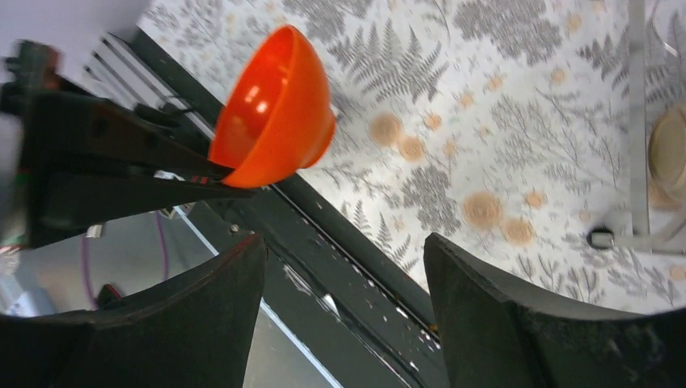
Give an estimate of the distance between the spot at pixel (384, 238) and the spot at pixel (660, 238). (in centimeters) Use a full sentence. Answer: The distance separating the spot at pixel (384, 238) and the spot at pixel (660, 238) is roughly 26.7 cm.
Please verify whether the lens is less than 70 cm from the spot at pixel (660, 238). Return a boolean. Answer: true
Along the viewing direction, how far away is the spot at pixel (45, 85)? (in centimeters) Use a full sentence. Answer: The spot at pixel (45, 85) is at a depth of 13.2 cm.
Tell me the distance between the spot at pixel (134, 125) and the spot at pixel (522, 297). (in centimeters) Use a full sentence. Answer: Going straight from the spot at pixel (134, 125) to the spot at pixel (522, 297) covers 16.7 cm.
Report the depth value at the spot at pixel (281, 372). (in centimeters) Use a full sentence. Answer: The range from the camera to the spot at pixel (281, 372) is 44.3 cm.
